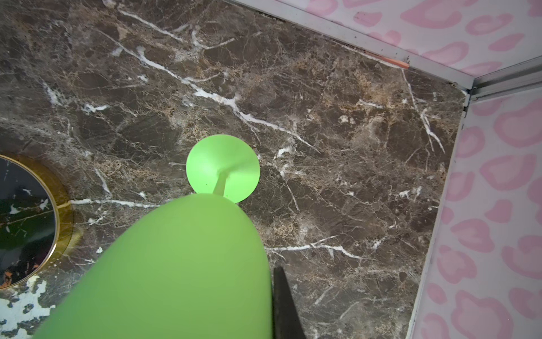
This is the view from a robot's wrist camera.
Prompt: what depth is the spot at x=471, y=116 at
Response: 37.5 cm.

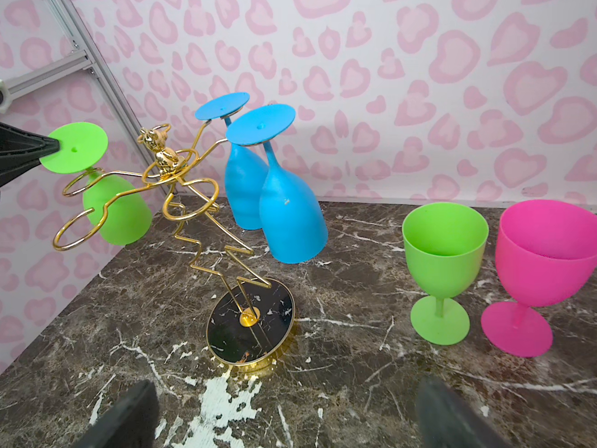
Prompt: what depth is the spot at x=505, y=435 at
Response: 33.5 cm.

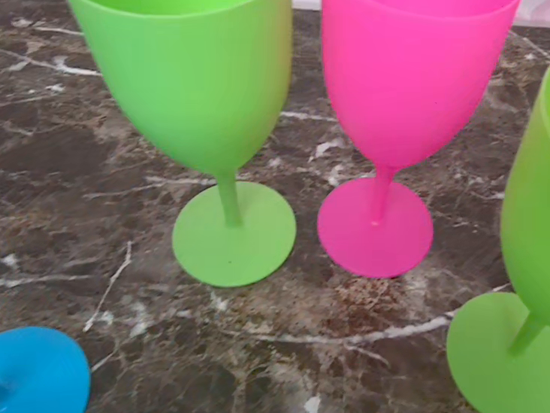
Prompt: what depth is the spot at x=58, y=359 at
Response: 28.5 cm.

